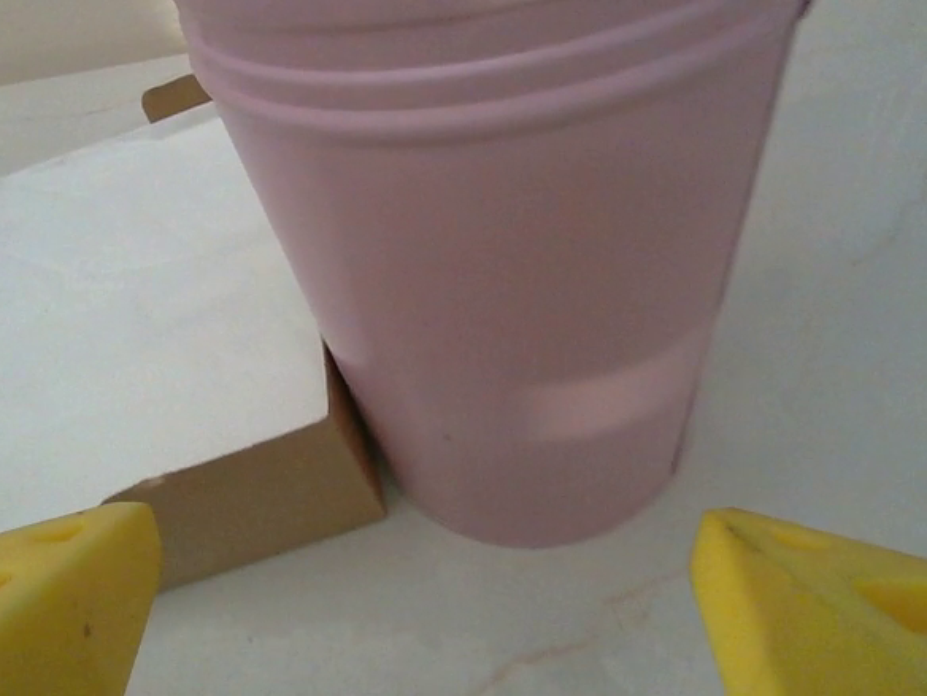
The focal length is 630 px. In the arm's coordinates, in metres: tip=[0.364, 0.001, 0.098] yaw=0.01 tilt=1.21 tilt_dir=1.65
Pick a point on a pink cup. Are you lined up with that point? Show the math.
Pink cup: at (499, 237)
Spot straight below the gripper: (482, 672)
Gap right in the picture ≈ 0.016 m
Gap up in the picture ≈ 0.028 m
Picture right, in the arm's axes = (cos(yaw), sin(yaw)) = (cos(0.01), sin(0.01)) = (1.000, 0.010)
Picture up, in the arm's axes = (-sin(yaw), cos(yaw)) = (-0.010, 1.000)
Move = gap right × picture right + gap up × picture up = 0.016 × (1.000, 0.010) + 0.028 × (-0.010, 1.000) = (0.016, 0.028) m
Goal = tip + move = (0.364, 0.001) + (0.016, 0.028) = (0.380, 0.029) m
Distance to move = √(0.016² + 0.028²) = 0.032 m
Lined up (within 0.02 m)? 0.032 ≥ 0.02, so no
